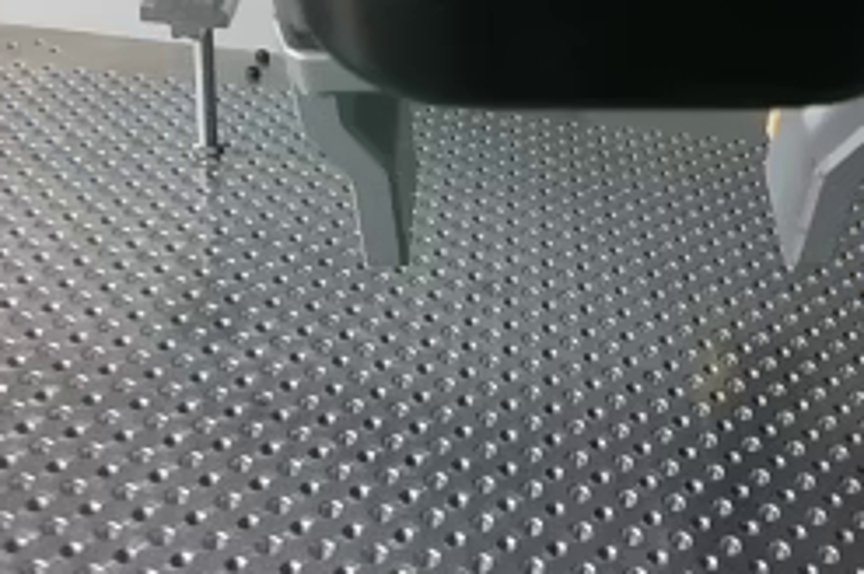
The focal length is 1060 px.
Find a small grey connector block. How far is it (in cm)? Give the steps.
Location: (190, 5)
Endpoints: (145, 1), (232, 10)
Size in the image = sqrt((232 - 145)**2 + (10 - 1)**2) = 87 px
Real size ~ 4.4 cm
Distance from the camera = focal length * real size / size in the image = 1060 * 4.4 / 87 = 53.6 cm
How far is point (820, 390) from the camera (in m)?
0.52
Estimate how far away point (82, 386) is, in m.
0.47
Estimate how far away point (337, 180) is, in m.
0.65
